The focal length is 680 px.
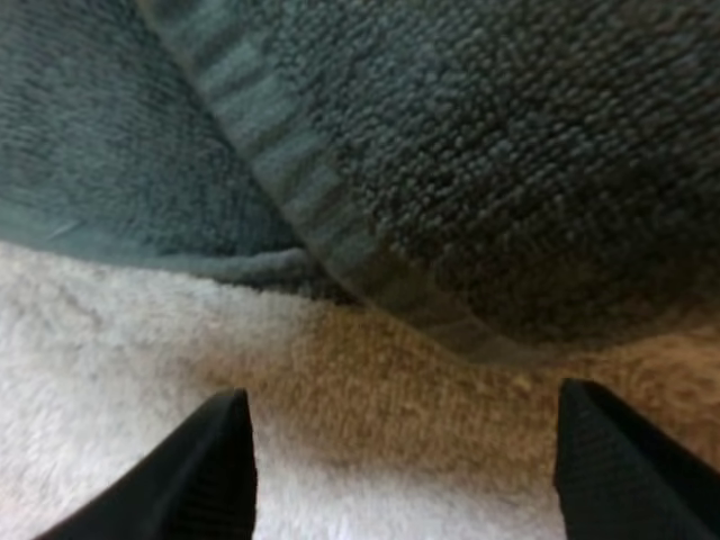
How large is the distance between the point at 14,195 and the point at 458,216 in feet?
0.33

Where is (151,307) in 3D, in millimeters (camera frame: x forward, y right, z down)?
(175, -55, 7)

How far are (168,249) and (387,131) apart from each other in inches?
2.36

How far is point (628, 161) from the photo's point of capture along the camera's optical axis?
0.438 feet

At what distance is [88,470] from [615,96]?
159mm

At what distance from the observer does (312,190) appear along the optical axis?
5.19 inches

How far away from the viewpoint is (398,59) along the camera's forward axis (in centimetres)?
13.9

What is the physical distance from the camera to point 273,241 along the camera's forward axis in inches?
6.13

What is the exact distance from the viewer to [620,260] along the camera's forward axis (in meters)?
0.13

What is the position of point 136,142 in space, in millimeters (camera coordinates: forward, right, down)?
(159, -53, -32)

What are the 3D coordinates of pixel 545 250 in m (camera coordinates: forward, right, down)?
(0.125, 0.032, -0.006)

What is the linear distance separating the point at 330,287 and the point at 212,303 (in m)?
0.03

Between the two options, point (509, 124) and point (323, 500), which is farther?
point (323, 500)

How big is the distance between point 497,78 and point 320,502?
11.0 centimetres

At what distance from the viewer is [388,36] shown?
13.9 centimetres

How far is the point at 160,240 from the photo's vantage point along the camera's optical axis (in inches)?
6.35

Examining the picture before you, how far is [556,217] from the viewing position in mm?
123

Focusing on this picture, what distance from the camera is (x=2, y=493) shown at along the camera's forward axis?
192mm

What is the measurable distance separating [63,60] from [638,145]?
0.13m
